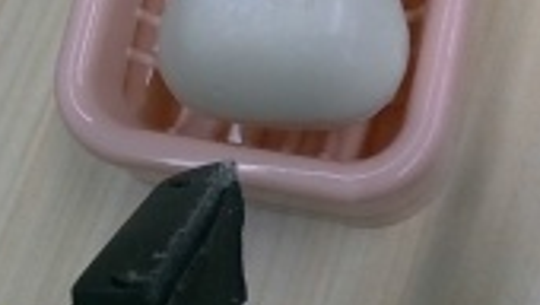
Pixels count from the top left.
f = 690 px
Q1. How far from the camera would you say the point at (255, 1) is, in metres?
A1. 0.132 m

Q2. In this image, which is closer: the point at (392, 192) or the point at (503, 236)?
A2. the point at (392, 192)

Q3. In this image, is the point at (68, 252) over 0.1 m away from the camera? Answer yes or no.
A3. yes

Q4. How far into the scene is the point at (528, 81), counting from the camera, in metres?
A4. 0.165 m

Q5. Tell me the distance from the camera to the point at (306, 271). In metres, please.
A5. 0.167 m

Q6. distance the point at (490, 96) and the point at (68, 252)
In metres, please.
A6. 0.113 m

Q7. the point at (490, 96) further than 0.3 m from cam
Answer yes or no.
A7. no

